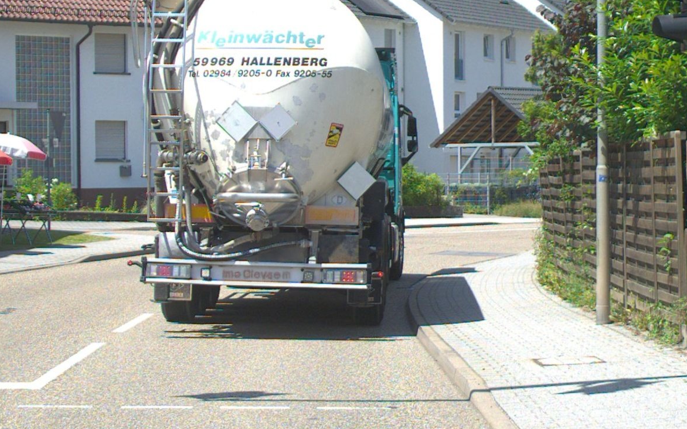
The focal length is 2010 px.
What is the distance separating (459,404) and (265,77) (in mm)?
6422

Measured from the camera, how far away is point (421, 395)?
15.2m

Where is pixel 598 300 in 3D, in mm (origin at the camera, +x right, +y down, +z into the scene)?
(2941, 983, 23123)

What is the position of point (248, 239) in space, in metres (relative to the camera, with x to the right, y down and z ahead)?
(-0.98, 0.26, 20.82)

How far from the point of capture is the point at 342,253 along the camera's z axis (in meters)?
20.3

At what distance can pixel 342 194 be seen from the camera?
20672mm

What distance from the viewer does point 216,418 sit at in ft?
44.3

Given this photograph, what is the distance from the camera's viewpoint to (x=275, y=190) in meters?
20.0

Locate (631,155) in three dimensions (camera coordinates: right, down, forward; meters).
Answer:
(3.04, -0.63, 21.26)

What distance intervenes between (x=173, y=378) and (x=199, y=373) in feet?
2.20

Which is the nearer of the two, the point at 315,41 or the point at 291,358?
the point at 291,358

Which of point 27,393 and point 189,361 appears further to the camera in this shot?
point 189,361

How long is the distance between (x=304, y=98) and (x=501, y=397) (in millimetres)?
6368

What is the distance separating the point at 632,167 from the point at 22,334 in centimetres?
658

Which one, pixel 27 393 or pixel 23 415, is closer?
pixel 23 415

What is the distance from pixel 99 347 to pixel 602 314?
19.8 feet

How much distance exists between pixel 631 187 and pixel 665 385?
700 cm

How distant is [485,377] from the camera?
1543cm

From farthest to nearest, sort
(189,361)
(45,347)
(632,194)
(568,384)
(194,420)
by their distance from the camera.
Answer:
(632,194) > (45,347) > (189,361) > (568,384) > (194,420)

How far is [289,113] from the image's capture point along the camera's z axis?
65.3 ft

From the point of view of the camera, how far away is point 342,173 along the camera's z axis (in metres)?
20.4

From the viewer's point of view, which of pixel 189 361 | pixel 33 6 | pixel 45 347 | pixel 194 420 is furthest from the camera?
pixel 33 6

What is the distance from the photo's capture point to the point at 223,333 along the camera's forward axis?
70.4ft
